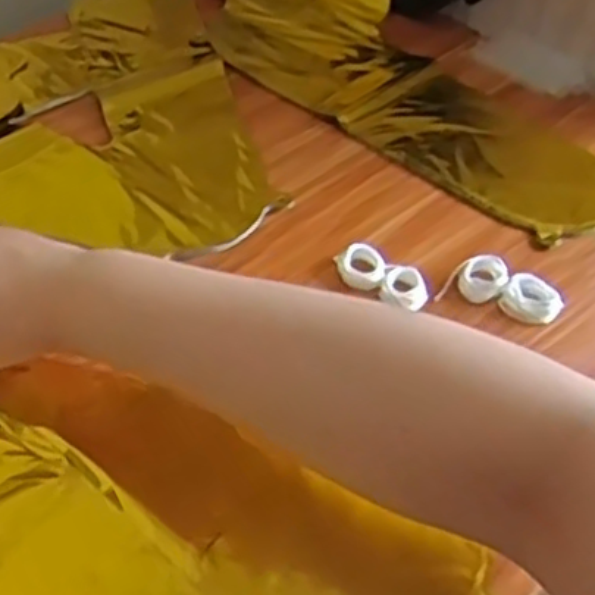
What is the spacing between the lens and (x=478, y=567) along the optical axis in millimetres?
439

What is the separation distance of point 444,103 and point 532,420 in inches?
15.67

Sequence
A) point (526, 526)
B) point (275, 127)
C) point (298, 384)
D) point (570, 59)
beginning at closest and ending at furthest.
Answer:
point (526, 526)
point (298, 384)
point (275, 127)
point (570, 59)

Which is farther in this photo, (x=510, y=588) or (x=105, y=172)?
(x=105, y=172)

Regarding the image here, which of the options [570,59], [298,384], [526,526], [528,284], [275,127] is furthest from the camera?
[570,59]

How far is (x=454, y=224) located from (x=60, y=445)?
303 millimetres

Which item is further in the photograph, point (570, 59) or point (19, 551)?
point (570, 59)

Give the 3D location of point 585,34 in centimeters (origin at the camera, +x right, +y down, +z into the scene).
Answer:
(22.2, -20.5, 74.3)

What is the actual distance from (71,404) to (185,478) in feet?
0.240

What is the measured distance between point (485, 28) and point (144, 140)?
0.325 m

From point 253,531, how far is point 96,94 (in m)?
0.375

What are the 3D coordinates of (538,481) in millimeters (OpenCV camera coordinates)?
(91, 70, 365)

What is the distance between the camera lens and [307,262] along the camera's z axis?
0.568 meters

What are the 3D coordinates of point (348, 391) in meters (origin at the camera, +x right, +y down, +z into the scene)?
(0.021, 0.040, 0.401)

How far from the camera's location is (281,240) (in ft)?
1.882

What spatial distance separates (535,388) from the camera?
14.32 inches

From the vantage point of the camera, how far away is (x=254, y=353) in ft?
1.360

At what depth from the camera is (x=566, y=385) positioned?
0.363 m

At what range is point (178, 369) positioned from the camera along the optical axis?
426mm

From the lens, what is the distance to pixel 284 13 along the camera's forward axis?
2.572 ft

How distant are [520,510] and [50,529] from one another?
209 mm

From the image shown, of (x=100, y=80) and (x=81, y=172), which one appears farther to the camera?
(x=100, y=80)

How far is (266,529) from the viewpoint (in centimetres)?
44.3
